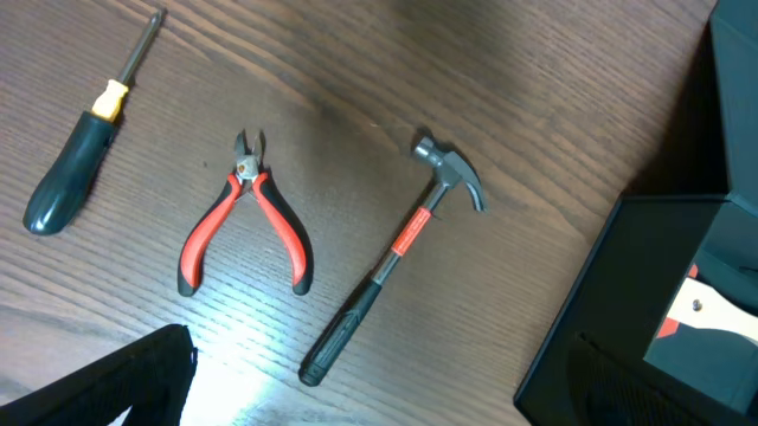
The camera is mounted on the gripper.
**Which way would a fan aimed from the dark-handled screwdriver at x=62, y=191 at the hammer at x=454, y=170 push the air, right or left as seen by the camera?**
Right.

**With image x growing to the right, if the target is the hammer at x=454, y=170 and the gripper is at the dark-handled screwdriver at x=62, y=191, is the error (target x minus gripper x) positive or negative?**
Positive.

